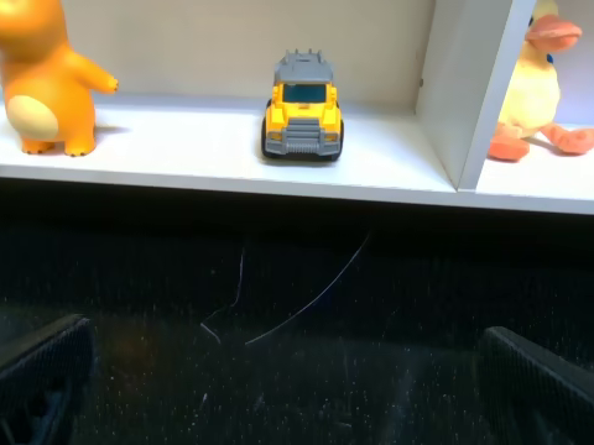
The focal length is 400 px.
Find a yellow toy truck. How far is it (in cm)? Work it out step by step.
Position in the image: (303, 122)
Edges: (267, 102), (338, 105)
Apparent size = sqrt((338 - 267)^2 + (105 - 102)^2) = 71 px
Real size ≈ 5.2 cm
Depth = focal length * real size / apparent size = 400 * 5.2 / 71 = 29.3 cm
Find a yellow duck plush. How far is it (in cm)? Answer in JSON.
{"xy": [532, 99], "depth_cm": 32.1}
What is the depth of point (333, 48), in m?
0.417
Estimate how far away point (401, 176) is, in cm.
30.1
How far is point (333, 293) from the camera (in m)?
0.327
